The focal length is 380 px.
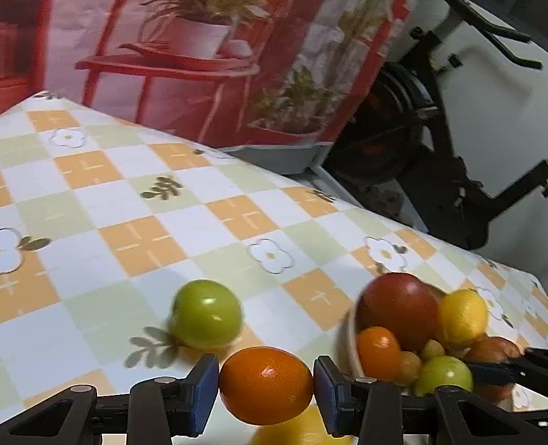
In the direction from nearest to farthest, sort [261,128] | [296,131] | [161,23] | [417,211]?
[161,23] → [261,128] → [296,131] → [417,211]

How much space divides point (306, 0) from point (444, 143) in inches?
26.68

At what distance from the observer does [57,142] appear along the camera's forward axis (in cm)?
34.5

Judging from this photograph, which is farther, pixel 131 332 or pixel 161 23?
pixel 161 23

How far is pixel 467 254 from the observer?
0.531 metres

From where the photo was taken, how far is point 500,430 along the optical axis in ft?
0.213

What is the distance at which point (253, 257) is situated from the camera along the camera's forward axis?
1.087 ft

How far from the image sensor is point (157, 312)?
250 mm

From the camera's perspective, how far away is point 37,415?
0.070m

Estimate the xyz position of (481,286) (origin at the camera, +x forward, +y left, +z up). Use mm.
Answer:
(476, -292, -81)

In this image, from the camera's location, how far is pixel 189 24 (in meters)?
0.688

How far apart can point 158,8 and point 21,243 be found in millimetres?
562

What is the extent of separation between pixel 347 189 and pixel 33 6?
1243 millimetres

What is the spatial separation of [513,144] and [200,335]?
4.754 ft

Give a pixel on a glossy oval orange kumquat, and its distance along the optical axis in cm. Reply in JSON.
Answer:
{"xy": [267, 384], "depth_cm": 13.4}

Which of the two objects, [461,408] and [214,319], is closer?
[461,408]

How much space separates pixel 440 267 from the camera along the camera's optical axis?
461mm

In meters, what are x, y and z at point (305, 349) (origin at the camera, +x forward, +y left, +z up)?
(0.278, -0.025, -0.096)
